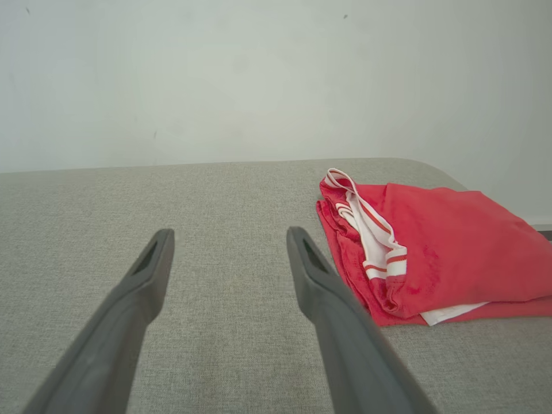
Operator: Find the depth of the surface at (398, 88).
Robot: About 60.2 cm
Operator: How much distance lies between the surface at (398, 88) and the surface at (58, 337), point to point?
Robot: About 66.4 cm
Operator: Where along the depth axis is the surface at (53, 51), counting from the camera?
Robot: About 49.6 cm
Operator: When you look at this picture and think about how far things are from the camera, which would you say is nearer, the surface at (525, 129) or the surface at (315, 186)?
Robot: The surface at (315, 186)
Operator: Find the distance between the surface at (551, 396) and the surface at (525, 129).
Robot: About 67.2 cm
Operator: Answer this for the image: the surface at (551, 396) closer to the camera than the surface at (355, 196)?
Robot: Yes
